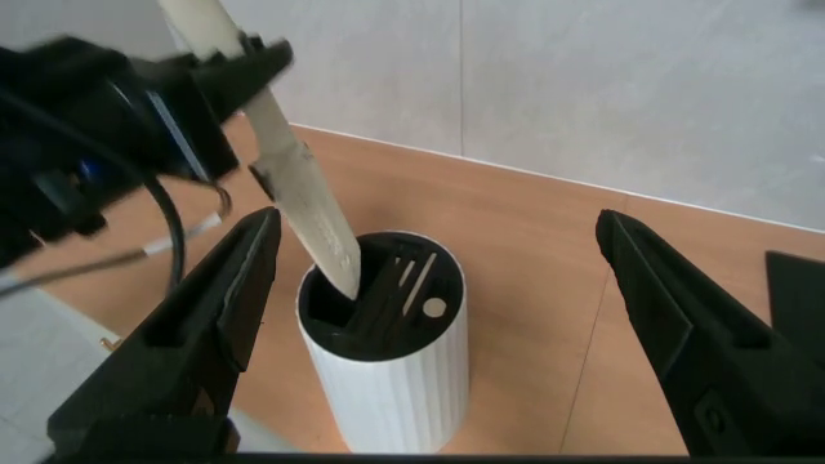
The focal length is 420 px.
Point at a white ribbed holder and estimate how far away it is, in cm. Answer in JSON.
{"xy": [396, 398], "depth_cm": 34.8}
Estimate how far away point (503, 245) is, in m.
0.649
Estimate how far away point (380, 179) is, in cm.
81.2
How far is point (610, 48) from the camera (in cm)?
59.1
